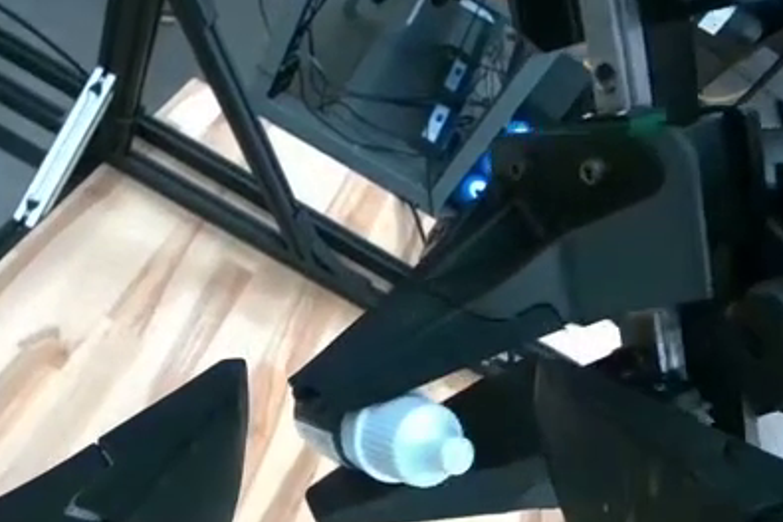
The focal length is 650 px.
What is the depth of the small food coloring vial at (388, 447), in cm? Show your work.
Real size ≈ 1.4 cm
Edges: (377, 404), (398, 482)
Apparent size = √((398 − 377)² + (482 − 404)²) = 81 px
Distance from the camera = focal length × real size / apparent size = 650 × 1.4 / 81 = 11.2 cm
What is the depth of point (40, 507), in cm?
6.0
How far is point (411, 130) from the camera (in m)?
2.029
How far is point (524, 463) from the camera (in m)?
0.121
